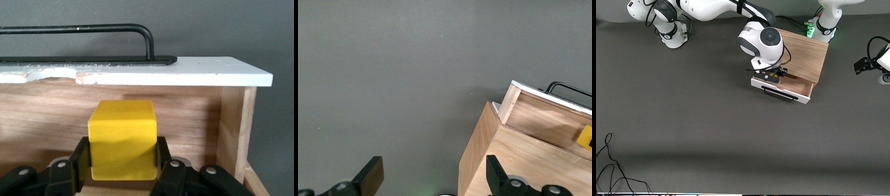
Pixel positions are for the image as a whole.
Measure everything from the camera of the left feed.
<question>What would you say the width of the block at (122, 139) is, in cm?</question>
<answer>The true width of the block at (122, 139) is 4.9 cm.</answer>
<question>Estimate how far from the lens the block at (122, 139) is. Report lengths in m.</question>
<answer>The block at (122, 139) has a depth from the camera of 0.144 m.</answer>
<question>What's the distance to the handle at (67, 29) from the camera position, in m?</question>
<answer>Measured from the camera, the handle at (67, 29) is 0.169 m away.</answer>
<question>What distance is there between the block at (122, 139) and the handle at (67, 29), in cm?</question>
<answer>The Euclidean distance from the block at (122, 139) to the handle at (67, 29) measures 10.2 cm.</answer>
